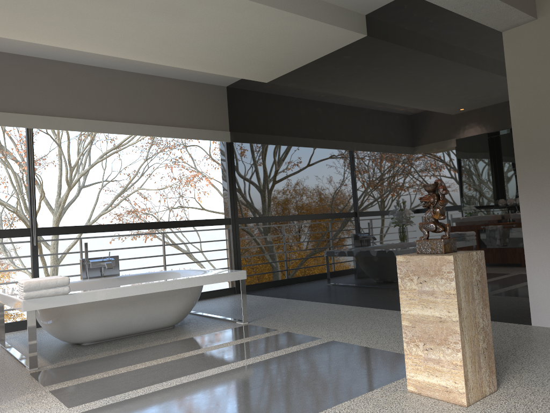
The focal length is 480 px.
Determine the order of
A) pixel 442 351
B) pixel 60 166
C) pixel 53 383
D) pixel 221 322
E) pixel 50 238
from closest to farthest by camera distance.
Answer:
pixel 442 351, pixel 53 383, pixel 221 322, pixel 50 238, pixel 60 166

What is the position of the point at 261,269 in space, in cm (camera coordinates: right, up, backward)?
(-18, -90, -637)

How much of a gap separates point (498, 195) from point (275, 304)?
2.82 meters

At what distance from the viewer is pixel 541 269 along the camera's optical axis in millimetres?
3602

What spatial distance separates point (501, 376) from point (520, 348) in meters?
0.62

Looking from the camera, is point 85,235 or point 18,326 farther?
point 85,235

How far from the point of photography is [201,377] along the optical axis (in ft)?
9.64

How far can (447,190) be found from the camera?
241cm

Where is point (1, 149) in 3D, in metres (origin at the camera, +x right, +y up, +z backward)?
(-8.62, 1.64, -15.03)

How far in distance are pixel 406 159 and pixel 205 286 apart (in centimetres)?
486

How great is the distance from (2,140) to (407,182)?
5666 millimetres

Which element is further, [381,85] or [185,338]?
[381,85]

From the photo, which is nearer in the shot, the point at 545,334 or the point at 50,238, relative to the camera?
the point at 545,334

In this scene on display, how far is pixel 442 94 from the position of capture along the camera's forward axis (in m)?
4.23

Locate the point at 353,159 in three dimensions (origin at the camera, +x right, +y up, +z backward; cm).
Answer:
(84, 44, -506)

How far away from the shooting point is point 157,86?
20.6 ft

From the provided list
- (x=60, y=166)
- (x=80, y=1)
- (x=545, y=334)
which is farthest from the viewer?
(x=60, y=166)

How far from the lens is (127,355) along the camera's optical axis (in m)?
3.63

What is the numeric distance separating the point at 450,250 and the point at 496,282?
1786 mm

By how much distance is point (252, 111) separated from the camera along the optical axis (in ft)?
21.2

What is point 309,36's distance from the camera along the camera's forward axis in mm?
4787

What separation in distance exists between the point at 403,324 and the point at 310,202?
322cm

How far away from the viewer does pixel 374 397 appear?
7.89ft
